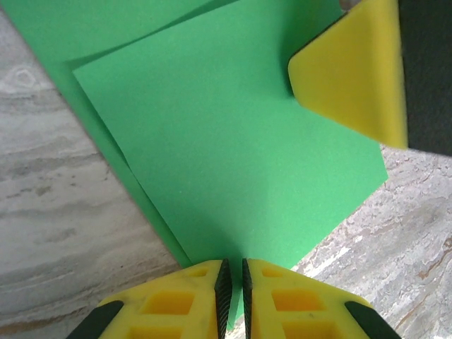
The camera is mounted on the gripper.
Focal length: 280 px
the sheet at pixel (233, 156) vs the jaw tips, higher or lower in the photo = higher
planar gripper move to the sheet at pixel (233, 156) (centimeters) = left: 0.0 / up: 3.8
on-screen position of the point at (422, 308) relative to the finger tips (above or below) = below
